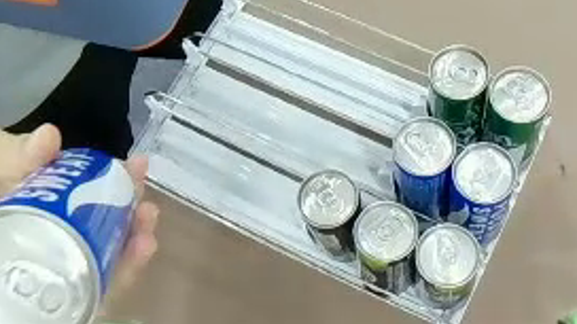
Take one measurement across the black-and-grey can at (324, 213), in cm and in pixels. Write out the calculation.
True size: about 4.5 cm
Opposite edges: (302, 213), (357, 213)
Size in pixels = 357 - 302 = 55 px
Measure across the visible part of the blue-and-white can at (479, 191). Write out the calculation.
True size: about 4.9 cm
Opposite edges: (450, 184), (509, 200)
Size in pixels = sqrt((509 - 450)^2 + (200 - 184)^2) = 61 px
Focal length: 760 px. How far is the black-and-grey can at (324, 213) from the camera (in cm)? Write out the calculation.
Depth = focal length * true size / size in pixels = 760 * 4.5 / 55 = 62.2 cm
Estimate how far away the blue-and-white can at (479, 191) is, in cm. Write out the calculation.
Depth = focal length * true size / size in pixels = 760 * 4.9 / 61 = 61.0 cm
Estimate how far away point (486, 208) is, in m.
0.593
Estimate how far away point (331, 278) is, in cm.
71.2
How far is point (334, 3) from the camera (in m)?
0.842
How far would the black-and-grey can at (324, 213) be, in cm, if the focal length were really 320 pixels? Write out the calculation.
Depth = focal length * true size / size in pixels = 320 * 4.5 / 55 = 26.2 cm
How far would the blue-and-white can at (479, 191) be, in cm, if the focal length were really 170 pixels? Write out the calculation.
Depth = focal length * true size / size in pixels = 170 * 4.9 / 61 = 13.7 cm
